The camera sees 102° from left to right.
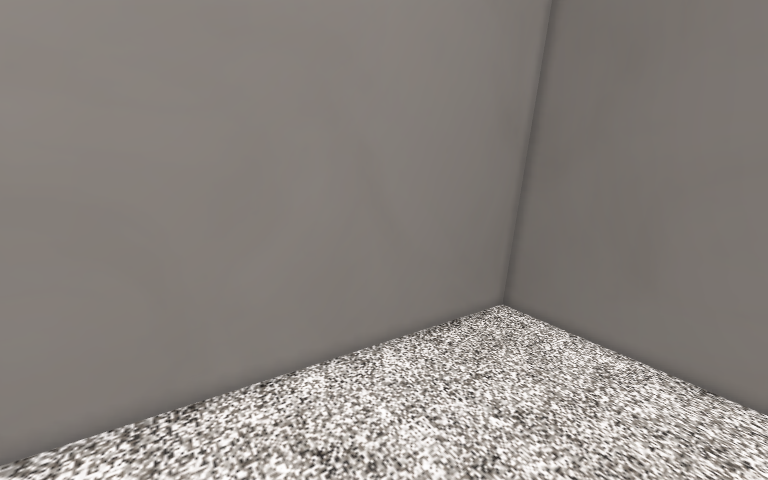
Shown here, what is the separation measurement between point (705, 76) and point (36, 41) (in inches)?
44.19

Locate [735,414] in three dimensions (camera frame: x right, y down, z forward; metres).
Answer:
(0.696, 0.346, 0.621)

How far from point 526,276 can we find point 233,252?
866 millimetres

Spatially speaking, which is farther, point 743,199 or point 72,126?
point 743,199

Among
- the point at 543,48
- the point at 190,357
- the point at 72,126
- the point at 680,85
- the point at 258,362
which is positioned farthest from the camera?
the point at 543,48

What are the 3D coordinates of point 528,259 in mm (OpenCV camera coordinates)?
(462, 62, 1002)

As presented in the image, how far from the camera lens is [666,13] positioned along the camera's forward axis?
0.70 meters

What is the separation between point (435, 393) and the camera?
2.023 feet

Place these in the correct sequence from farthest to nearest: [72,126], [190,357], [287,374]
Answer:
[287,374] > [190,357] > [72,126]

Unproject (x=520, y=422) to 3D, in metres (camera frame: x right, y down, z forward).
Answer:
(0.243, 0.325, 0.558)

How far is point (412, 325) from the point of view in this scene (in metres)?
0.84

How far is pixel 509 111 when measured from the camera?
0.89 metres

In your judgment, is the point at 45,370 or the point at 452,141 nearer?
the point at 45,370

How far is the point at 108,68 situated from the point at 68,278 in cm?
27.7

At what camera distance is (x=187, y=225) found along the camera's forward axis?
483mm

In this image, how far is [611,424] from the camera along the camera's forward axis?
0.57 m

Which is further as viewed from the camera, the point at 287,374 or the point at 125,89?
the point at 287,374

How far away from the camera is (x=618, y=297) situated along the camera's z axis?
813mm

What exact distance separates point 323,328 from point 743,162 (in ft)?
3.01

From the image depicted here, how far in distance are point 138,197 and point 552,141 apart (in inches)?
39.07

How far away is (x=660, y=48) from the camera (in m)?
0.71

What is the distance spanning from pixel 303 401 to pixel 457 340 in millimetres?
425

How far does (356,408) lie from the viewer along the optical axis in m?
0.56
